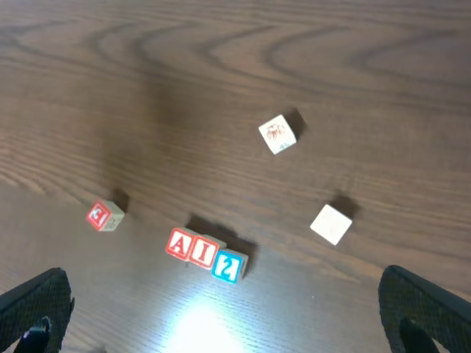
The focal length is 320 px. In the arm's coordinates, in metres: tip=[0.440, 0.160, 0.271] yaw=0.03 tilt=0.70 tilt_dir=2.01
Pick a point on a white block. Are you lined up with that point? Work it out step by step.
White block: pixel (331, 225)
Where the gripper would land if lowered straight down: (301, 254)
Gap right in the picture ~ 0.033 m
Gap up in the picture ~ 0.031 m
Picture right, in the arm's axes = (cos(yaw), sin(yaw)) = (cos(0.03), sin(0.03)) = (1.000, 0.030)
Picture up, in the arm's axes = (-sin(yaw), cos(yaw)) = (-0.030, 1.000)
Move = gap right * picture right + gap up * picture up = 0.033 * (1.000, 0.030) + 0.031 * (-0.030, 1.000) = (0.032, 0.032) m
New position = tip + move = (0.440, 0.160) + (0.032, 0.032) = (0.472, 0.192) m
Distance to move = sqrt(0.032**2 + 0.032**2) = 0.045 m
Lined up (within 0.02 m)? 0.045 >= 0.02, so no
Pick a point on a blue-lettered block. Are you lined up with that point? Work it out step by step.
Blue-lettered block: pixel (230, 263)
Where the gripper would land if lowered straight down: (301, 254)
Gap right in the picture ~ -0.073 m
Gap up in the picture ~ -0.009 m
Picture right, in the arm's axes = (cos(yaw), sin(yaw)) = (cos(0.03), sin(0.03)) = (1.000, 0.030)
Picture up, in the arm's axes = (-sin(yaw), cos(yaw)) = (-0.030, 1.000)
Move = gap right * picture right + gap up * picture up = -0.073 * (1.000, 0.030) + (-0.009) * (-0.030, 1.000) = (-0.073, -0.011) m
New position = tip + move = (0.440, 0.160) + (-0.073, -0.011) = (0.367, 0.149) m
Distance to move = sqrt((-0.073)**2 + (-0.011)**2) = 0.074 m
Lined up (within 0.02 m)? 0.074 >= 0.02, so no
